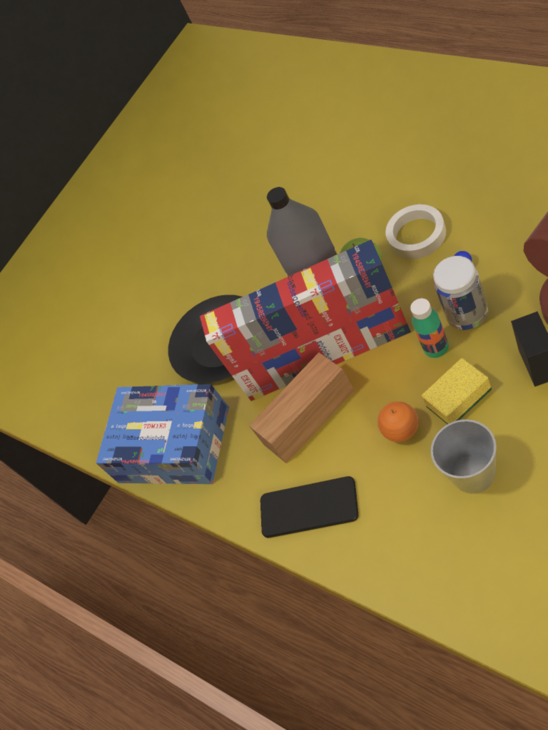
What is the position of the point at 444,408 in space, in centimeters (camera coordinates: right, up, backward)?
(25.8, -6.6, -144.0)

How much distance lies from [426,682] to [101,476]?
2.751 feet

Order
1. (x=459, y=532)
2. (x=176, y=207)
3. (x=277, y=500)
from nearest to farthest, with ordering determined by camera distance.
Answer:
1. (x=459, y=532)
2. (x=277, y=500)
3. (x=176, y=207)

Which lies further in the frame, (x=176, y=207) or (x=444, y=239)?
(x=176, y=207)

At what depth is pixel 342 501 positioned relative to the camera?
1.452m

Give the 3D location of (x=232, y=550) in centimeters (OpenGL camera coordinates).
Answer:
(-9.9, -44.7, -229.5)

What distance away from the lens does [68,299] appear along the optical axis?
1.907 metres

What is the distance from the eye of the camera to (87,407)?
1.739 metres

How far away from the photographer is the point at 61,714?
222.7 cm

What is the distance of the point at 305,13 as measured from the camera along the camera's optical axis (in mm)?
3288

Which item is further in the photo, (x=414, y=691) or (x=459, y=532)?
(x=414, y=691)

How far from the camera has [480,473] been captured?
132.0 centimetres

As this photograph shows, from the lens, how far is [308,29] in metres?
3.235

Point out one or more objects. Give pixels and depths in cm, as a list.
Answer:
- cup (466,455): 142.4 cm
- bottle (429,328): 147.2 cm

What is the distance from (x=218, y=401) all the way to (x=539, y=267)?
55.9cm

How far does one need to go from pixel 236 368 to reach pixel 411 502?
0.352 metres

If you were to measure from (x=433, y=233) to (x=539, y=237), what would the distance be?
34.1 centimetres

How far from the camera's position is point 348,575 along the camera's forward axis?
4.577 ft
